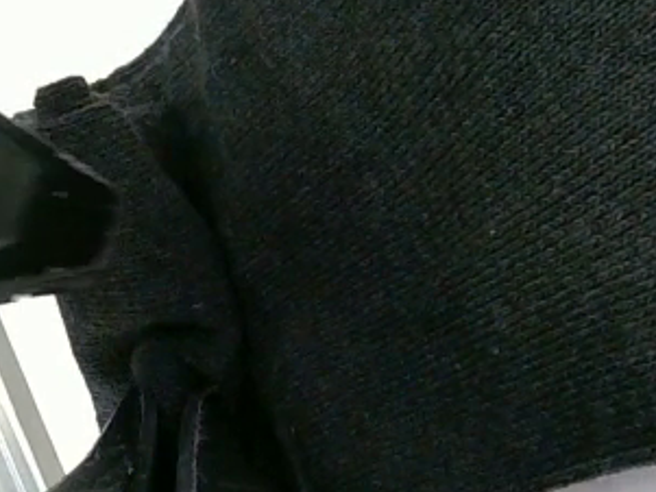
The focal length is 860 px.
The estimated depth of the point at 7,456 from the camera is 25.7 cm.
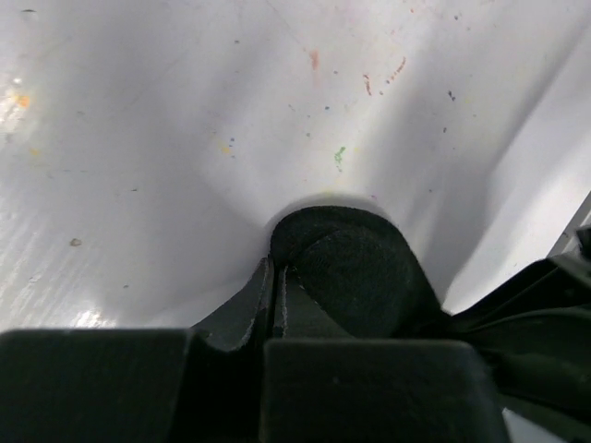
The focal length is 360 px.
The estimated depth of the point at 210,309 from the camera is 14.7 cm.
